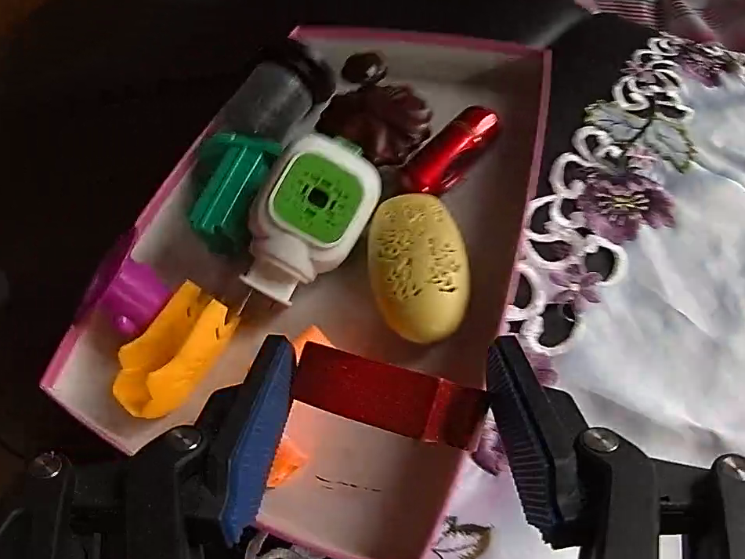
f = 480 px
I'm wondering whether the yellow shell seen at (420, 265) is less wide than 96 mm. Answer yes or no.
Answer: yes
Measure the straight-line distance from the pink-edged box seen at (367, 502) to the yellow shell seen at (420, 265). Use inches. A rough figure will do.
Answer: Looks like 4 in.
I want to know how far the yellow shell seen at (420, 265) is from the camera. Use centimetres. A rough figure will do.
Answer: About 20 cm from the camera.
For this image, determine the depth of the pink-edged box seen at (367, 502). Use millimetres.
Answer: About 167 mm.
